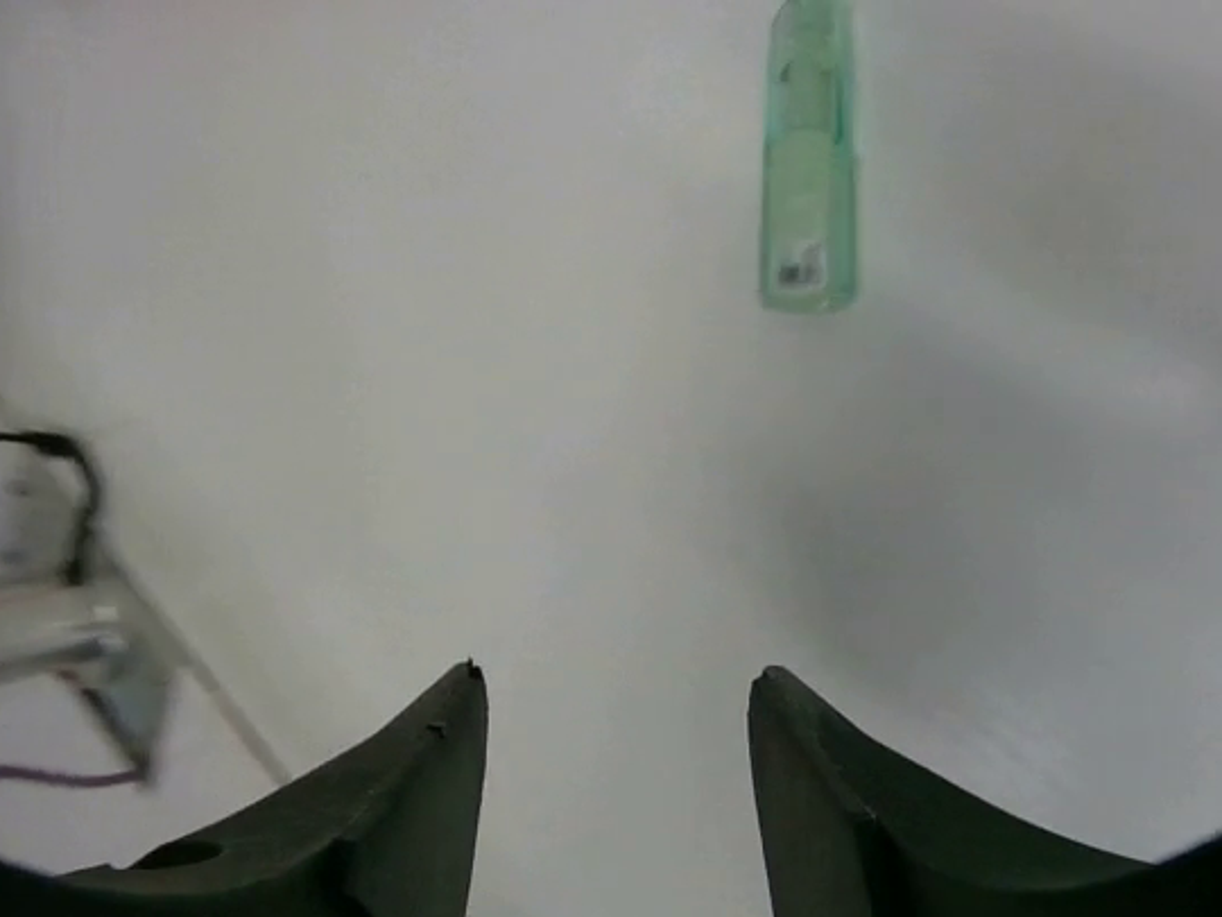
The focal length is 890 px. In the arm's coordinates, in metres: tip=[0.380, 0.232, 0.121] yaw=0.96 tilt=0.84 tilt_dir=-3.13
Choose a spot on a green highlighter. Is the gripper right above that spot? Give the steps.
Green highlighter: at (811, 159)
Where the gripper would land: (878, 545)
Gap right in the image ~ -0.022 m
Gap up in the image ~ 0.109 m
Image right, in the arm's axes = (cos(yaw), sin(yaw)) = (cos(0.96), sin(0.96)) = (0.574, 0.819)
Image up, in the arm's axes = (-sin(yaw), cos(yaw)) = (-0.819, 0.574)
Move = gap right * image right + gap up * image up = -0.022 * (0.574, 0.819) + 0.109 * (-0.819, 0.574) = (-0.102, 0.045) m
Target = tip + move = (0.380, 0.232) + (-0.102, 0.045) = (0.278, 0.277) m
Length of the move = sqrt((-0.102)**2 + 0.045**2) = 0.111 m
Lined up (within 0.02 m)? 0.111 >= 0.02, so no
